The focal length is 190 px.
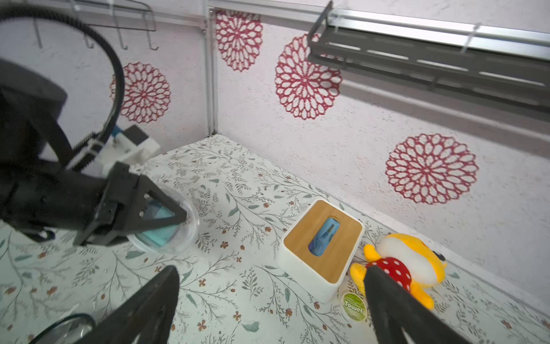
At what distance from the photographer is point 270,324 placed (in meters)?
0.316

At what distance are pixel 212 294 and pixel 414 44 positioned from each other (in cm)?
57.3

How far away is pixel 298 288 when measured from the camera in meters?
0.368

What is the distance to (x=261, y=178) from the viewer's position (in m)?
0.622

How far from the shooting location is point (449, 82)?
0.322 m

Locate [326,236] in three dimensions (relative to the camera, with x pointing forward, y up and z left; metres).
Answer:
(0.406, -0.133, -0.114)

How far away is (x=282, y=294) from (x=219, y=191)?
0.984 ft

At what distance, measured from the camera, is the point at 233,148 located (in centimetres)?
74.1

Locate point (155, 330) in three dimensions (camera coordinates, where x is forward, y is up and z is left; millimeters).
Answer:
(80, -63, 49)

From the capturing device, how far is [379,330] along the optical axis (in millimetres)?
84

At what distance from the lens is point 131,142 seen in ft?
0.838

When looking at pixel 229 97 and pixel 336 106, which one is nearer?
pixel 336 106

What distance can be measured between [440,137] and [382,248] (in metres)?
0.263

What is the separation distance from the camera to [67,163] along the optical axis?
0.190 meters

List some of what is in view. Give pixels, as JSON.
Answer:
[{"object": "clear tub", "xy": [187, 234]}]

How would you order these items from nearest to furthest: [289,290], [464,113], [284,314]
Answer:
[284,314] → [289,290] → [464,113]

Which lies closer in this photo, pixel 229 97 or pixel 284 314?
pixel 284 314

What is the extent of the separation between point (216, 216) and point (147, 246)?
0.241 meters
